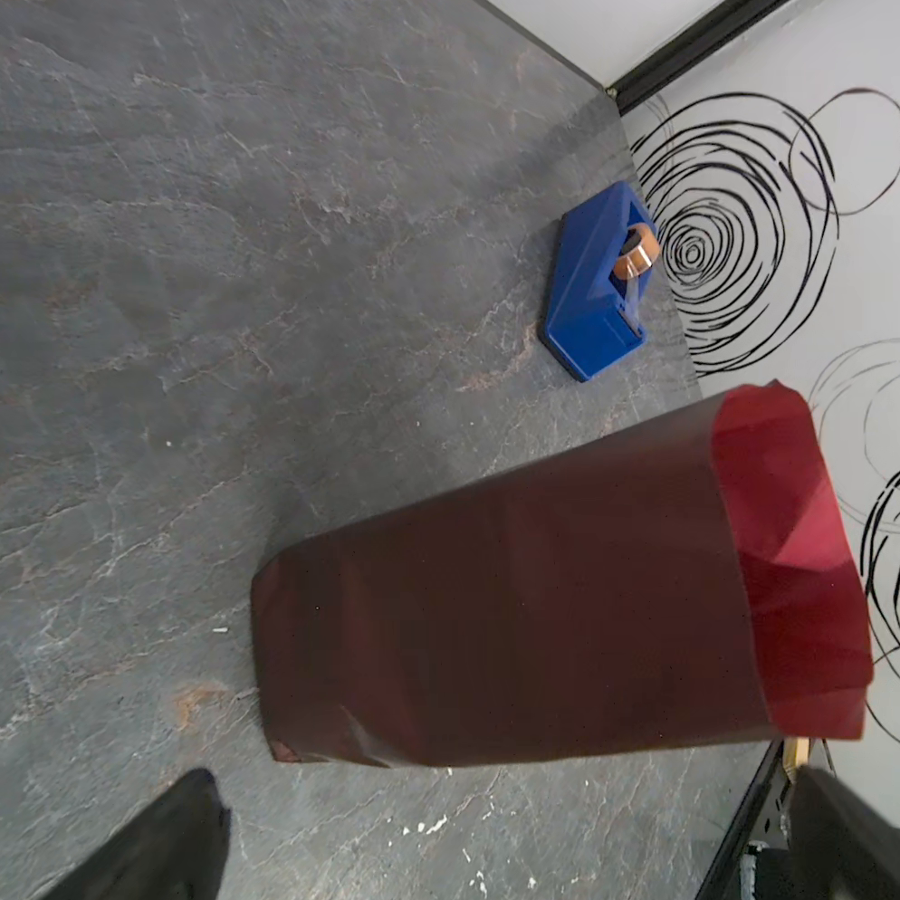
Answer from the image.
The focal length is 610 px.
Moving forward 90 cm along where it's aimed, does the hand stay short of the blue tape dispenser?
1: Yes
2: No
2
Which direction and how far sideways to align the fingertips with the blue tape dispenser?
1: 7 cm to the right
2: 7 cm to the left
1
